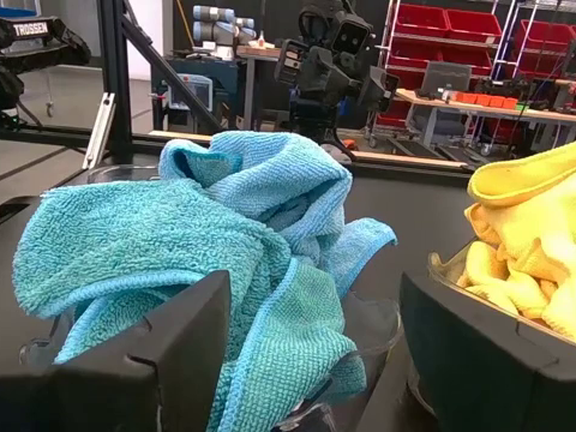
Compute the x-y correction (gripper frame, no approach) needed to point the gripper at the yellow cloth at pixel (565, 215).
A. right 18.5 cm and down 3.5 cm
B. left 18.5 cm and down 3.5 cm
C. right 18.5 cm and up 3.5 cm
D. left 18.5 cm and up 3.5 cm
A.
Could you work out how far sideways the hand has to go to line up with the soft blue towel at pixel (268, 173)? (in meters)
Left 0.018 m
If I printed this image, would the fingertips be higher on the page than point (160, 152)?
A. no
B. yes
A.
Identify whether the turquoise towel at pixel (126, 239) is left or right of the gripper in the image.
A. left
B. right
A.
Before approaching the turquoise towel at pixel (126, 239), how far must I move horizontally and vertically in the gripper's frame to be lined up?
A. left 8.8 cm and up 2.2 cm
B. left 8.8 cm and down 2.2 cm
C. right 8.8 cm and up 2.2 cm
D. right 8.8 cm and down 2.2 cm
B.
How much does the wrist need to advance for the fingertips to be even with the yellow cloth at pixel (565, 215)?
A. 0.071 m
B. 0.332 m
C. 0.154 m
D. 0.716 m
C.
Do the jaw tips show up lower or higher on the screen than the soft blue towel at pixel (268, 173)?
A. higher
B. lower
B.
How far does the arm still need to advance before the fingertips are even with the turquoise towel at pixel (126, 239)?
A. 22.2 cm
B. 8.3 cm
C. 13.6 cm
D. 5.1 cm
B.
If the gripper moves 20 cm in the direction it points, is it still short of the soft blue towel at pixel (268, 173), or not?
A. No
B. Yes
A.
